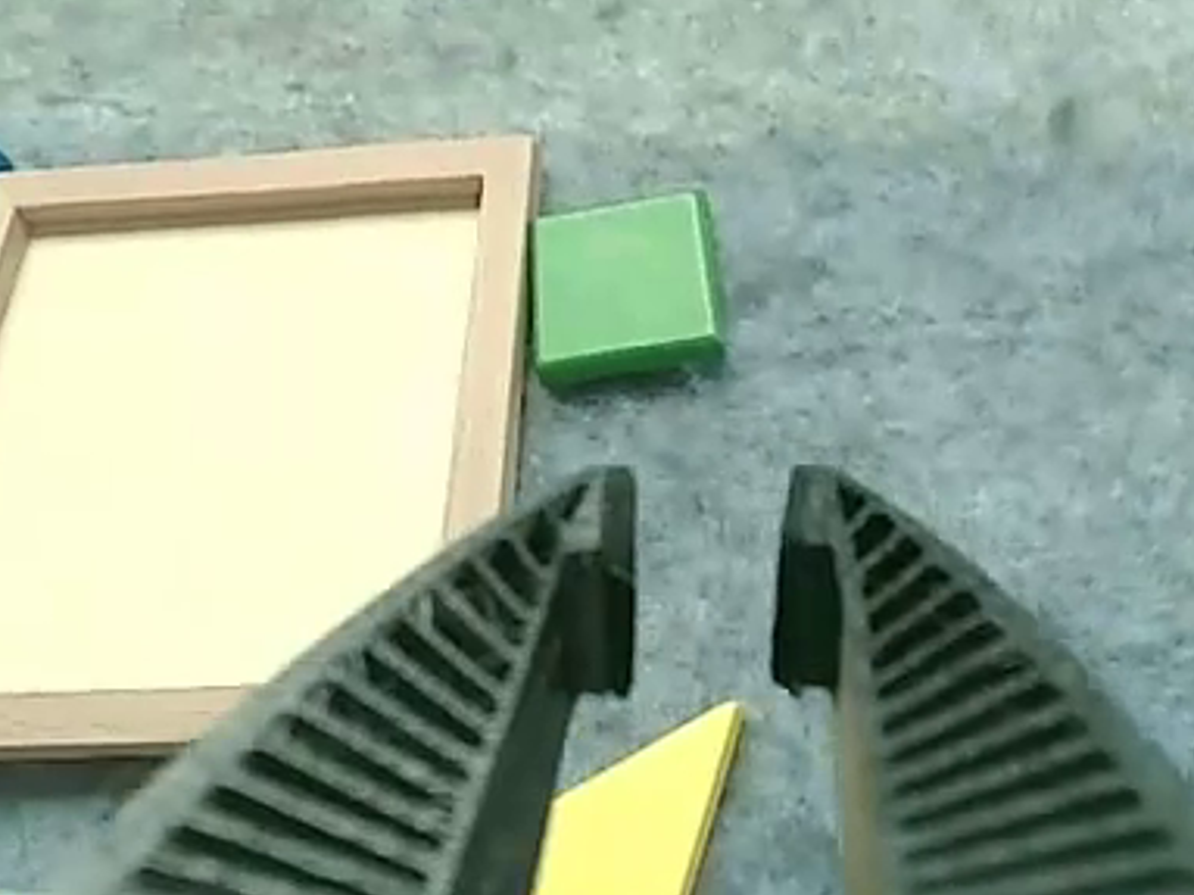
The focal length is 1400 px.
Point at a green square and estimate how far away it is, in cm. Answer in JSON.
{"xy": [621, 272], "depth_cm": 26.6}
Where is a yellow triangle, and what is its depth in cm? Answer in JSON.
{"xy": [631, 831], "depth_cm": 21.4}
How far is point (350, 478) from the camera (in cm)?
25.9
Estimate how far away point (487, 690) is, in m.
0.096
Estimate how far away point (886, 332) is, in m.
0.263
